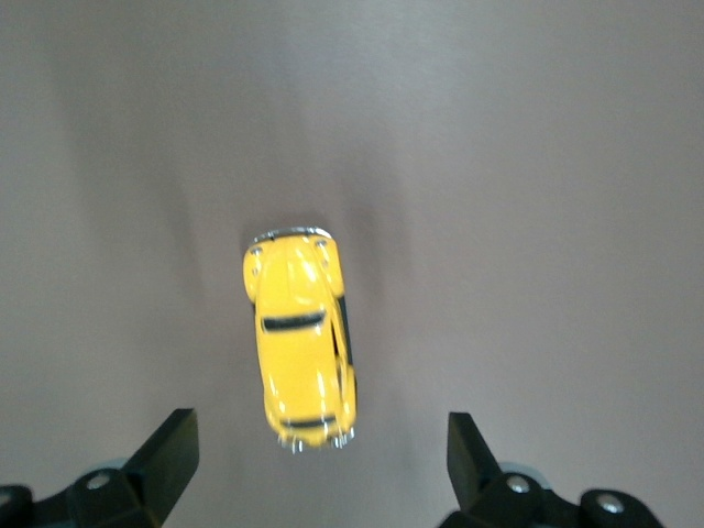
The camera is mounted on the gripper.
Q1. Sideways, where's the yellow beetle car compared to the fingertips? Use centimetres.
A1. 1.6 cm to the left

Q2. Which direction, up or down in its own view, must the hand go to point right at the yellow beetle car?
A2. up

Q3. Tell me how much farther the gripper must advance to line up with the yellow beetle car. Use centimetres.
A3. 3.0 cm

